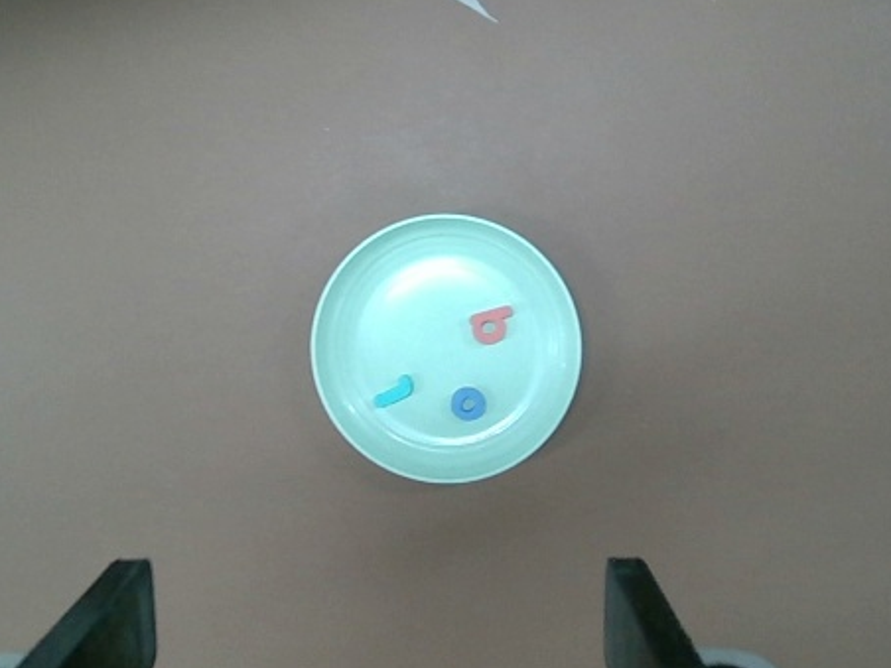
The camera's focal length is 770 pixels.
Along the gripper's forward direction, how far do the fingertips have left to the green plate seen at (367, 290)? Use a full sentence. Ignoring sideways offset, the green plate seen at (367, 290) is ahead of the fingertips along the tool axis by 41.7 centimeters.
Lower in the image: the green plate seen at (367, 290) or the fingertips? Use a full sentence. In the image, the fingertips appear lower than the green plate seen at (367, 290).
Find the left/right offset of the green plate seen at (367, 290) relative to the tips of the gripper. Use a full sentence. The left/right displacement of the green plate seen at (367, 290) relative to the tool tip is 3.7 centimeters left.
